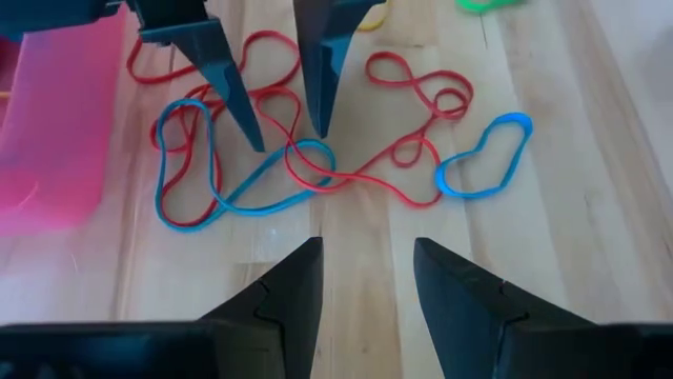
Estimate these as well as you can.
Up/down (gripper camera) from the gripper axis to the pink bin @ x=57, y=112: Up.
left or right from the fingertips to the pink bin: Left.
end effector approach distance the pink bin: 7 centimetres.
